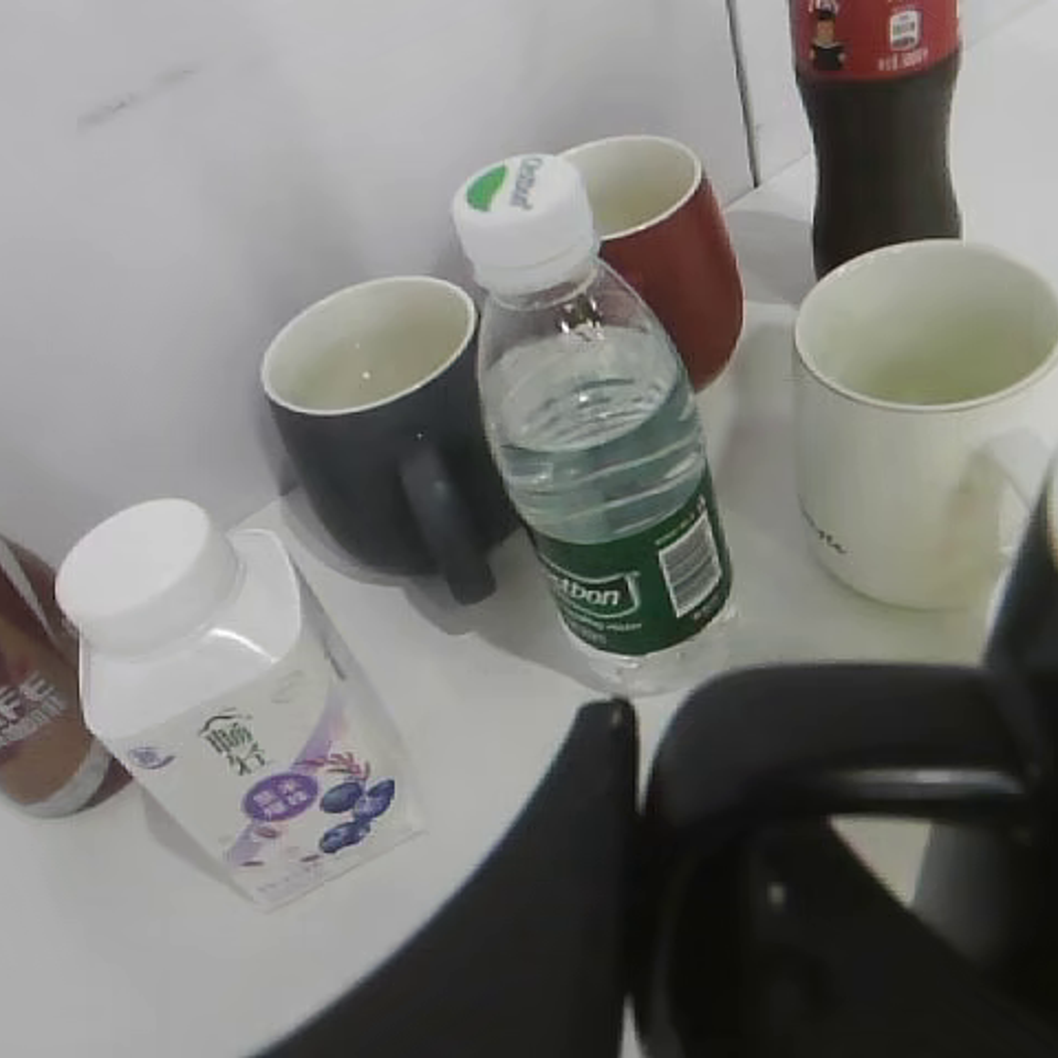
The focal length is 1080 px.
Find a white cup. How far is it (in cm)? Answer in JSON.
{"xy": [922, 430], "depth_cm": 30.5}
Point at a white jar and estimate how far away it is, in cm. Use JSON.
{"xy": [223, 695], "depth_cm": 27.0}
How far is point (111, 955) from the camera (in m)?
0.33
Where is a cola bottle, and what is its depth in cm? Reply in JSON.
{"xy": [873, 60], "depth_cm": 38.3}
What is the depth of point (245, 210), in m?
0.41
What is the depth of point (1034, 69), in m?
0.58
